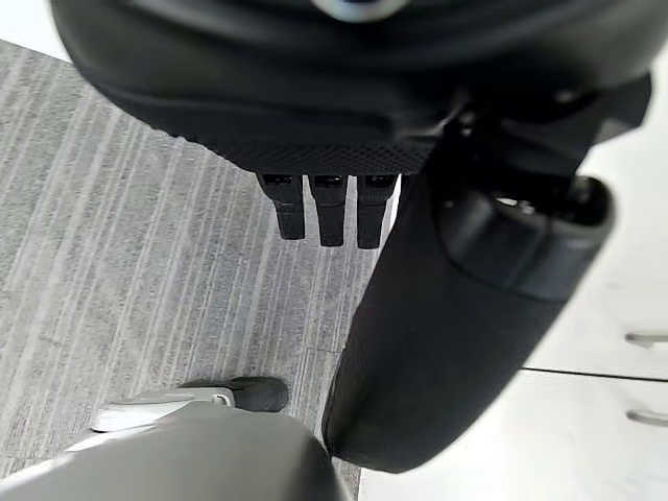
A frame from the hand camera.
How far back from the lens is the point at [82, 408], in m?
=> Roughly 0.486 metres.
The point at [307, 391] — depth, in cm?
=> Roughly 62.3 centimetres.
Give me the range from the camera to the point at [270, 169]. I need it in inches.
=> Roughly 3.1 inches.
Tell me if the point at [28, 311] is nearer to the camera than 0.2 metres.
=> No.
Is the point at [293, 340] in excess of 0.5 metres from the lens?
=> Yes.
